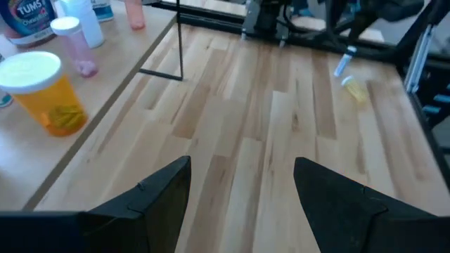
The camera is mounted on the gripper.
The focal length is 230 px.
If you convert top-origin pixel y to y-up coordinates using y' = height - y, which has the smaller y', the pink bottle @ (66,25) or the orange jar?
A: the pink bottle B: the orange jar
B

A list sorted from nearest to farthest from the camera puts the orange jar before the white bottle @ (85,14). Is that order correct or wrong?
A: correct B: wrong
A

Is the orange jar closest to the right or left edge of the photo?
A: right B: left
B

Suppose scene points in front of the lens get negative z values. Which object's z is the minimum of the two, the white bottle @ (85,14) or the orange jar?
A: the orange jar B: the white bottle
B

